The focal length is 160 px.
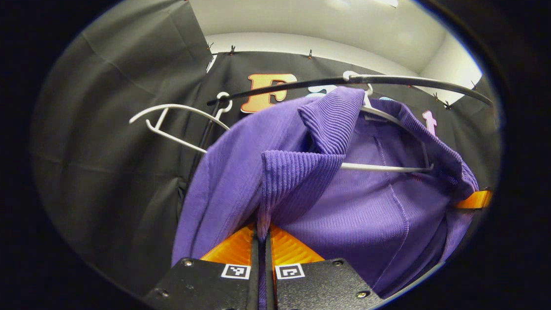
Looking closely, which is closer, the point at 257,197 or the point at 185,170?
the point at 257,197

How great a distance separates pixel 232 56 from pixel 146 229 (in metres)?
1.390

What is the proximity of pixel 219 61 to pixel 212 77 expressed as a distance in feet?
0.760

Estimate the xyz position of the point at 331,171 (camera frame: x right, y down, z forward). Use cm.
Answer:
(4.3, 1.5, 11.4)

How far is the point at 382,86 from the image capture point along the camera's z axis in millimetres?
756

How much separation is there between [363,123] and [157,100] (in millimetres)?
767

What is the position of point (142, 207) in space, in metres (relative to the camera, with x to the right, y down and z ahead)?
(-0.552, 0.262, 0.448)

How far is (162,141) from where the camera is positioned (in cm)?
59.0

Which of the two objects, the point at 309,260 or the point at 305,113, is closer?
the point at 309,260

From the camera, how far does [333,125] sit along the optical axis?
0.410ft

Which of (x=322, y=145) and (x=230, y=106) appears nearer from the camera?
(x=322, y=145)

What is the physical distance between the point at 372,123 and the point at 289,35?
244.5 centimetres

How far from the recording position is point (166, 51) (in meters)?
0.463

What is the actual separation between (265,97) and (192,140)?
47.4 centimetres

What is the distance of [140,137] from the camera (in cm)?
45.4

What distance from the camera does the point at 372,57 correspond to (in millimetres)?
1517

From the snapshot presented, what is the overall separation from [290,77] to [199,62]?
63.9 centimetres

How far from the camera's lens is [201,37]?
2.374ft

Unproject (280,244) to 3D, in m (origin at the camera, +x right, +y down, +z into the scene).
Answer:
(0.005, 0.074, 0.097)

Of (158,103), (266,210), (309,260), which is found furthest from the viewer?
(158,103)

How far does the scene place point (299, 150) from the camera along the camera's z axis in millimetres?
133

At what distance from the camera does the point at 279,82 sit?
2.704 ft

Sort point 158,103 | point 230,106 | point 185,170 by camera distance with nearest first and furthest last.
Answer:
point 230,106 → point 158,103 → point 185,170
